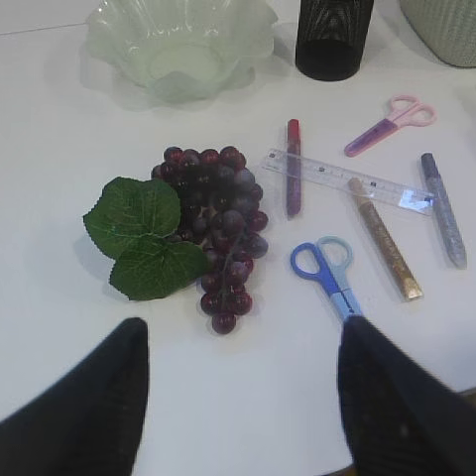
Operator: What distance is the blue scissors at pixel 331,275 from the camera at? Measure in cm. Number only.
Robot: 40.1
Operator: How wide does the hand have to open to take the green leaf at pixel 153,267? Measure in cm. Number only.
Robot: 6.8
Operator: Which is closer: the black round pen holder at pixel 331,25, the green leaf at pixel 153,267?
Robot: green leaf
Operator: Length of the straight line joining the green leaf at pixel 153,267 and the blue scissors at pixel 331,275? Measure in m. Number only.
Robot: 0.145
